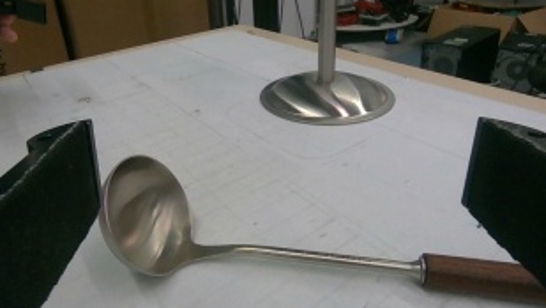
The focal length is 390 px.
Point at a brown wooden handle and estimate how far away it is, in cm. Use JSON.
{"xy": [500, 280], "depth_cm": 18.4}
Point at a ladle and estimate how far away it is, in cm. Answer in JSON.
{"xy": [145, 215], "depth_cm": 22.9}
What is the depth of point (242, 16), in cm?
176.1
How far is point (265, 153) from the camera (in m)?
0.33
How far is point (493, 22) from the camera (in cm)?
224.8
